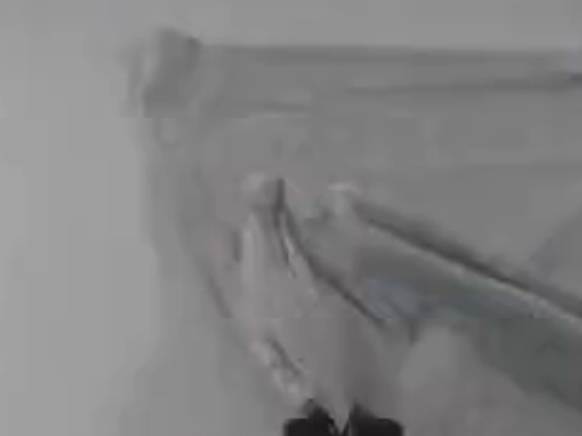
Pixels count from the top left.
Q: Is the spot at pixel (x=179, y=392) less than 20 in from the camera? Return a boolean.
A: True
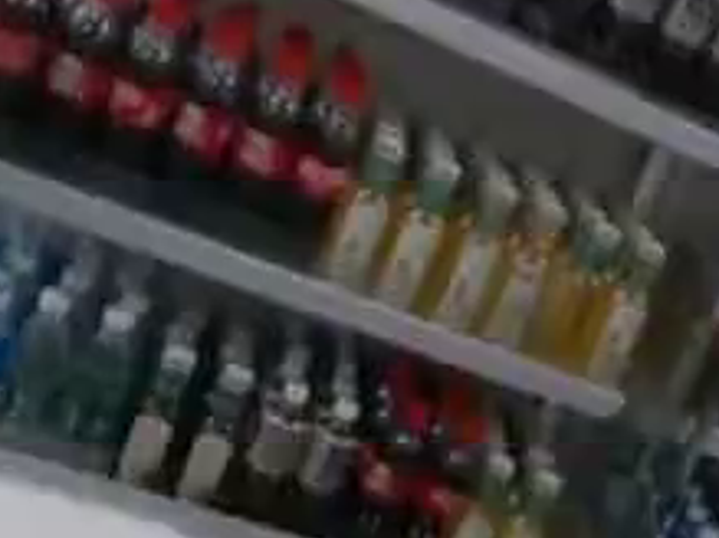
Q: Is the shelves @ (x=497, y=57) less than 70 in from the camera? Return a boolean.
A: True
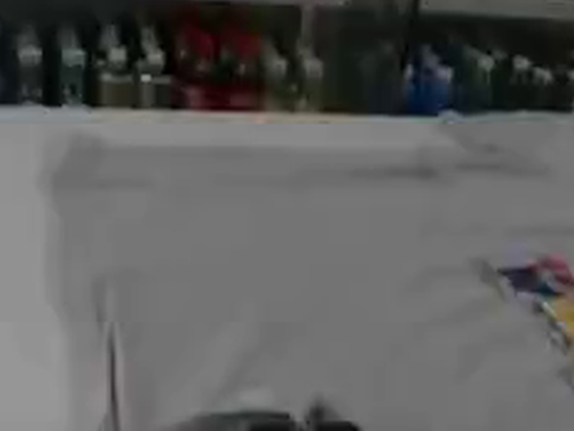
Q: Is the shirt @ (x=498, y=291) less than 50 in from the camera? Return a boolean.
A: True
